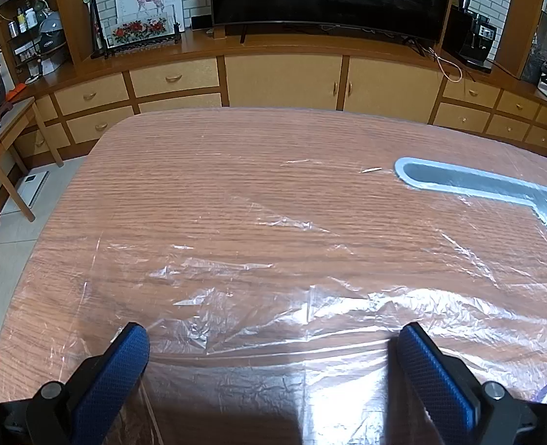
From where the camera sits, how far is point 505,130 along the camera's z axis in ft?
4.994

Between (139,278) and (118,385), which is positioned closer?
(118,385)

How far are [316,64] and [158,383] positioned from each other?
143.6cm

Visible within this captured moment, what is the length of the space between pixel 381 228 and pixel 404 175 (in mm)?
50

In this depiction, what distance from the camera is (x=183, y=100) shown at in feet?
4.403

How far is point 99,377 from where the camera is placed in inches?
2.71

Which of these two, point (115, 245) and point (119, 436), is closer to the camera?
point (119, 436)

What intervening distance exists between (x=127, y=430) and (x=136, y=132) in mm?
198

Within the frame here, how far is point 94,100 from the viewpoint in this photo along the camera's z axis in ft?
4.093

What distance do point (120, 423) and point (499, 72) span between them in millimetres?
2408

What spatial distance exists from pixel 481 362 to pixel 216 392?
116mm

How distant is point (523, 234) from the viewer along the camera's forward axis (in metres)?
0.147

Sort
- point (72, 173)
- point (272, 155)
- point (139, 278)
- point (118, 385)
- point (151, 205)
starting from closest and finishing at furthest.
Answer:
point (118, 385) → point (139, 278) → point (151, 205) → point (272, 155) → point (72, 173)

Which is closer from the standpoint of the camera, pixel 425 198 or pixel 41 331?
pixel 41 331

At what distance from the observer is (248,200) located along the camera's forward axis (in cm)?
15.8

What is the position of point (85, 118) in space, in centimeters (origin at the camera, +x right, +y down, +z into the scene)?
(-99.1, -57.5, 130.3)

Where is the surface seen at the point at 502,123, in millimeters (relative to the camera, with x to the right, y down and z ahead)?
(1516, -695, 1488)

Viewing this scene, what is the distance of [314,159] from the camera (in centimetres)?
18.0

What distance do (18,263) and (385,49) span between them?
6.730ft

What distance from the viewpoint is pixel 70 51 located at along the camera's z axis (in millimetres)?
1213

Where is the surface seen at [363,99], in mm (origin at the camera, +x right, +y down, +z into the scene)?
(462, -639, 1414)

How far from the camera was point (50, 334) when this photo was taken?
0.349 feet

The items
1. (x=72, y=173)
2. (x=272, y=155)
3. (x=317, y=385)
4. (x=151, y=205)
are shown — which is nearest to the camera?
(x=317, y=385)
